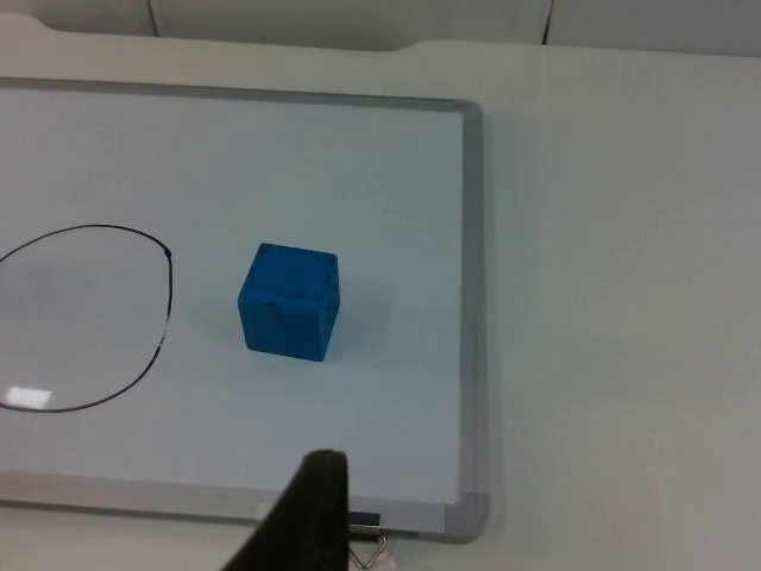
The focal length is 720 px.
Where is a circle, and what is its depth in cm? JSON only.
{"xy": [86, 290], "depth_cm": 49.9}
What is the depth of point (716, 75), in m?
0.674
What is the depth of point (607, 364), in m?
0.465
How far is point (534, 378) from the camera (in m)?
0.458
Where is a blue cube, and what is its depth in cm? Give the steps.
Pixel: (289, 300)
Endpoints: (279, 353), (298, 249)
Apparent size = sqrt((298 - 279)^2 + (353 - 249)^2) = 106 px
True size: about 6.7 cm
Depth = focal length * true size / apparent size = 720 * 6.7 / 106 = 45.5 cm
